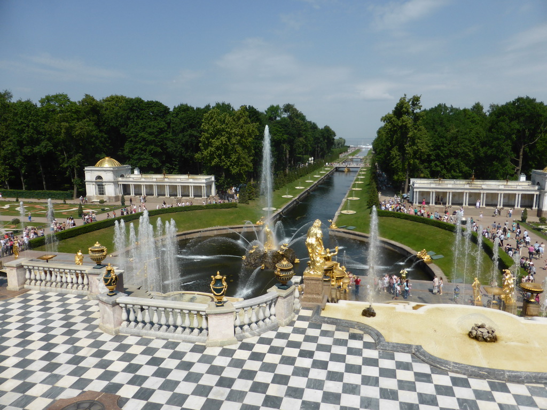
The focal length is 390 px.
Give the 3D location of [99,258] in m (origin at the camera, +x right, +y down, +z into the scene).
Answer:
(-7.61, 2.32, 17.08)

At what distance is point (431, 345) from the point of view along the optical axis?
12828 millimetres

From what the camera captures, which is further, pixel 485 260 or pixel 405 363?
pixel 485 260

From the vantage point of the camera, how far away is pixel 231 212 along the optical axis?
58125mm

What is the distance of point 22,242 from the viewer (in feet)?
125

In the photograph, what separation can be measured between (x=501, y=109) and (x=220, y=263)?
57.1 metres

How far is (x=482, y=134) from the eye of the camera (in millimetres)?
67500

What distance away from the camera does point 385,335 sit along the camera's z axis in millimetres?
13492

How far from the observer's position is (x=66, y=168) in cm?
7575

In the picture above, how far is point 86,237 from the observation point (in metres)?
43.1

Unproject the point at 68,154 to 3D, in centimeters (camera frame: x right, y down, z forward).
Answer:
(-3814, -950, 7288)

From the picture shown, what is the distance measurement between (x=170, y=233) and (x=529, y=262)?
33.0 m

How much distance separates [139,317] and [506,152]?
221 ft

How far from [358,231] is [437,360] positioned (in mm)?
38425

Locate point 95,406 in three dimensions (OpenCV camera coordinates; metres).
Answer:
(-4.47, 5.06, 9.81)

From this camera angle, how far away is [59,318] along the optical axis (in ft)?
49.6

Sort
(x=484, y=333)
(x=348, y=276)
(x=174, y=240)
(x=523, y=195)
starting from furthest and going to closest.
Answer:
(x=523, y=195) > (x=174, y=240) > (x=348, y=276) > (x=484, y=333)

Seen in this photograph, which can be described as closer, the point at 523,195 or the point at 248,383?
the point at 248,383

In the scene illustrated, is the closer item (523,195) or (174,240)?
(174,240)

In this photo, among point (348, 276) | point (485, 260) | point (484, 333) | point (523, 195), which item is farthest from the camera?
point (523, 195)

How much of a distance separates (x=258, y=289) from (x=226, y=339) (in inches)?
749

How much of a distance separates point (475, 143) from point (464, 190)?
38.6 ft

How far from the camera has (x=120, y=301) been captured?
1378cm
